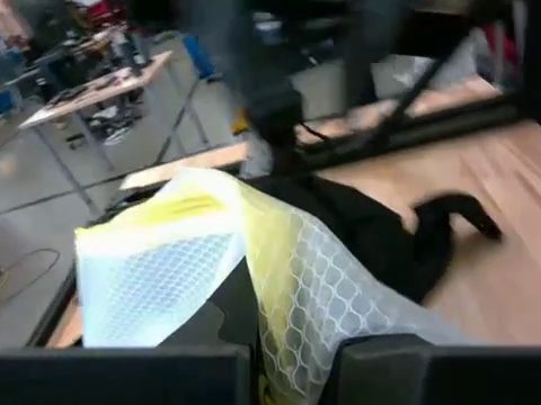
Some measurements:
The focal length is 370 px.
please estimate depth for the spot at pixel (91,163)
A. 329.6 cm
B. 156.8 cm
A
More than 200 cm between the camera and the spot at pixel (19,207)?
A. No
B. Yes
B
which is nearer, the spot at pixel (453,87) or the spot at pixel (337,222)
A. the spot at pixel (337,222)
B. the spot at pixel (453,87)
A
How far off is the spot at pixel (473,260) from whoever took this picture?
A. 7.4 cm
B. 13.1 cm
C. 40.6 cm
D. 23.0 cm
C
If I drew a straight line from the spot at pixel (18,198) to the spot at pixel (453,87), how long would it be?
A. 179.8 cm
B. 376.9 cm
B
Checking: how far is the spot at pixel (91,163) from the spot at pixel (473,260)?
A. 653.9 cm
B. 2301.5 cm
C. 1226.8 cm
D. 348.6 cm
D
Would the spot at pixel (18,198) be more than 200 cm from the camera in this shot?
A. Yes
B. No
A
